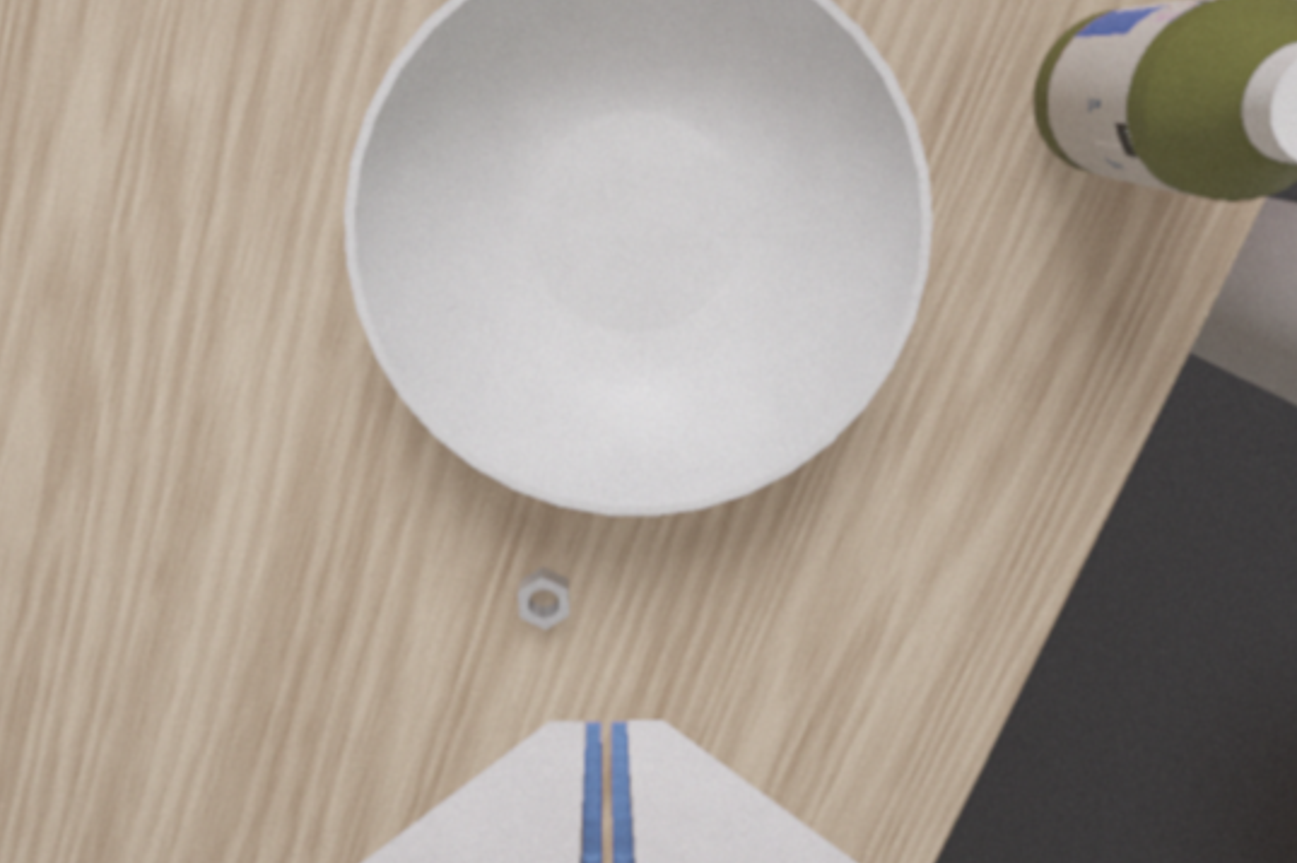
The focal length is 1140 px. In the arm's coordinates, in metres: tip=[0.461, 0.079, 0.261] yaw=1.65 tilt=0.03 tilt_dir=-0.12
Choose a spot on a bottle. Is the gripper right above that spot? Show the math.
Bottle: pixel (1211, 95)
Going straight down, the gripper lands at: (608, 278)
Error right in the picture ~ 0.160 m
Error up in the picture ~ 0.066 m
Picture right, in the arm's axes = (cos(yaw), sin(yaw)) = (cos(1.65), sin(1.65)) = (-0.079, 0.997)
Picture up, in the arm's axes = (-sin(yaw), cos(yaw)) = (-0.997, -0.079)
Move = error right * picture right + error up * picture up = 0.160 * (-0.079, 0.997) + 0.066 * (-0.997, -0.079) = (-0.078, 0.154) m
Target = tip + move = (0.461, 0.079) + (-0.078, 0.154) = (0.383, 0.233) m
Distance to move = sqrt((-0.078)**2 + 0.154**2) = 0.173 m
Lined up (within 0.02 m)? 0.173 >= 0.02, so no
